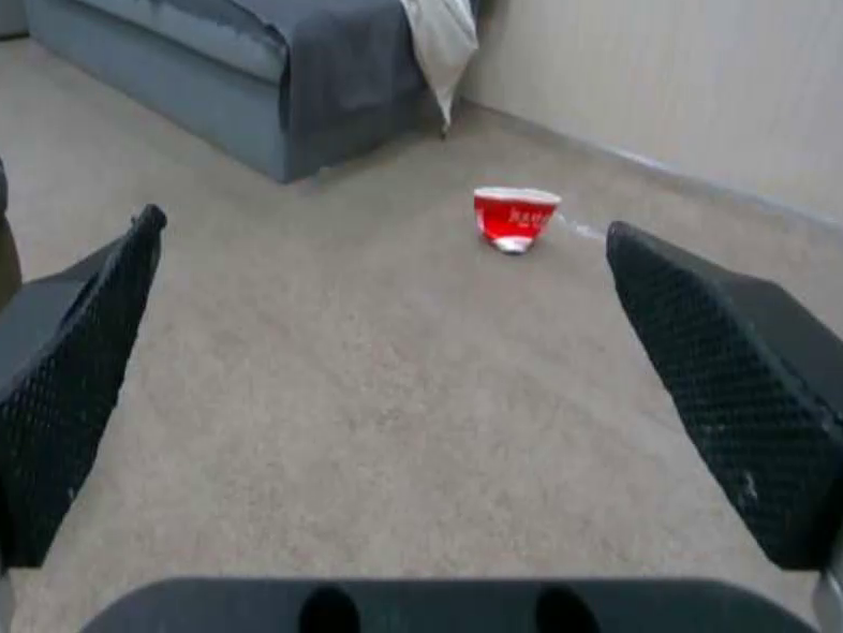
Q1. Estimate the actual length of the tipped red cup. In cm, please. A rough figure will do.
A1. ~13 cm

Q2. Where along the depth axis is the tipped red cup, counting from the camera? In cm, please. A rough figure will do.
A2. ~95 cm

